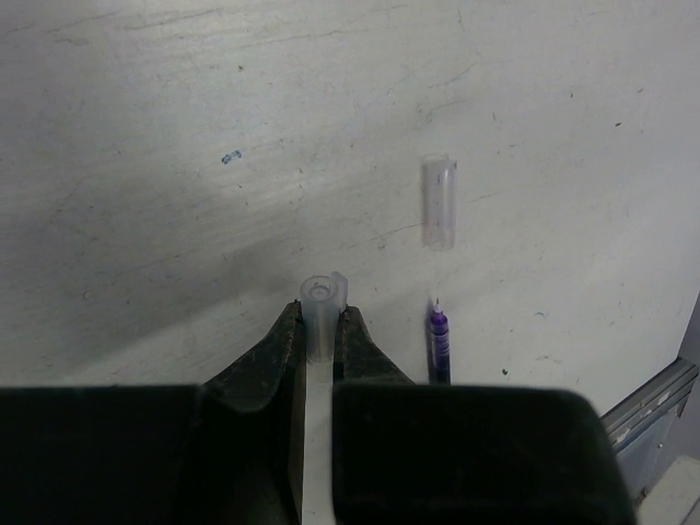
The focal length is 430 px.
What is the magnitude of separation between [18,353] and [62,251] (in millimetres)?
37

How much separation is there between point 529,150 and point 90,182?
0.194m

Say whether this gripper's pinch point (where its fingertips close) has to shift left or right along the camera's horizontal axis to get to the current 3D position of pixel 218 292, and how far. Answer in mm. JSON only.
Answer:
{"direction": "left", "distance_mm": 41}

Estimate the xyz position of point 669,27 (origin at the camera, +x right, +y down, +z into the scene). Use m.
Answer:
(0.179, -0.130, 0.232)

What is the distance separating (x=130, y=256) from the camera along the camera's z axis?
13.9 cm

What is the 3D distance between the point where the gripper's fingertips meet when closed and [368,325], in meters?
0.060

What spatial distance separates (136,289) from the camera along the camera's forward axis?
144mm

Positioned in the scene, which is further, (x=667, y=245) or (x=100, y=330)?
(x=667, y=245)

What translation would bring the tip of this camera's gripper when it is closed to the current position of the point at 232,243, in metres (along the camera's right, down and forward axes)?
(-0.034, -0.025, 0.005)

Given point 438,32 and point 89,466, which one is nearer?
point 89,466

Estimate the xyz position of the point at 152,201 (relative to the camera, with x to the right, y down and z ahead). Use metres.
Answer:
(-0.060, -0.021, 0.135)

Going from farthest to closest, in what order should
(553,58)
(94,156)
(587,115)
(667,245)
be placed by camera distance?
(667,245) > (587,115) > (553,58) > (94,156)

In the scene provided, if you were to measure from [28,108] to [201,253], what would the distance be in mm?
63

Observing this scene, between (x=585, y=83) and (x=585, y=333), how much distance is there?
0.637 ft

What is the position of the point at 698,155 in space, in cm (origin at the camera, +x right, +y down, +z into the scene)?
(25.6, -8.0, 30.6)

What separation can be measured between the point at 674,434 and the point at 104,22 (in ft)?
2.411

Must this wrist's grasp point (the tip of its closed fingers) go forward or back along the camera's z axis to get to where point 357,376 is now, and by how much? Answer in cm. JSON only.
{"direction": "back", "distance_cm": 6.5}

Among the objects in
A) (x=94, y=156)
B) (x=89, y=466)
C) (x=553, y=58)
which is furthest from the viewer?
(x=553, y=58)

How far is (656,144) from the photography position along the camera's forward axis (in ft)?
0.893

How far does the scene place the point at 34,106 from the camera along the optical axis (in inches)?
4.38

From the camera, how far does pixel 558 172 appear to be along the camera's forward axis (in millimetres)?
233

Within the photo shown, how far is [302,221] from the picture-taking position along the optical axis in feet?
0.543

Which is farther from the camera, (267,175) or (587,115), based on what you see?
(587,115)

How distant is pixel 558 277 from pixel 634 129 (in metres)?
0.098

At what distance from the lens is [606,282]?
0.313 metres

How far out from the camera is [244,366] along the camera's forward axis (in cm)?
9.1

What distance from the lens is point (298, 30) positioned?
0.448 ft
